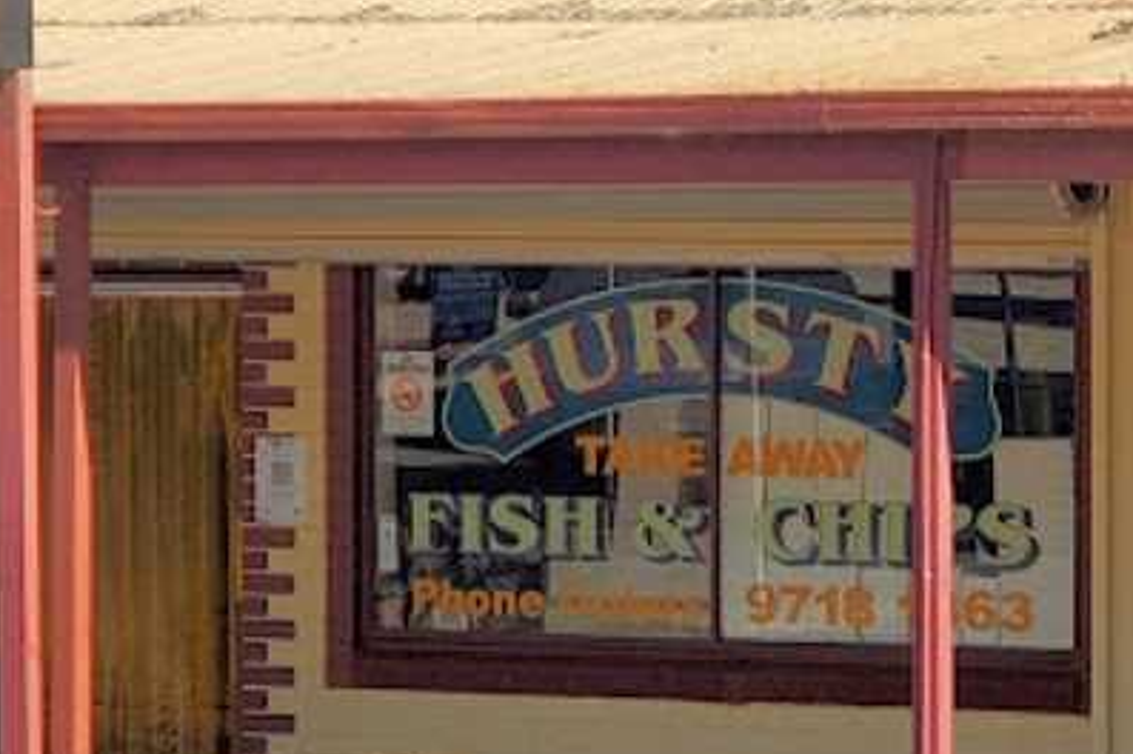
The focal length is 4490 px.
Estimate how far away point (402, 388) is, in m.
15.492
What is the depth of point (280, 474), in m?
15.508
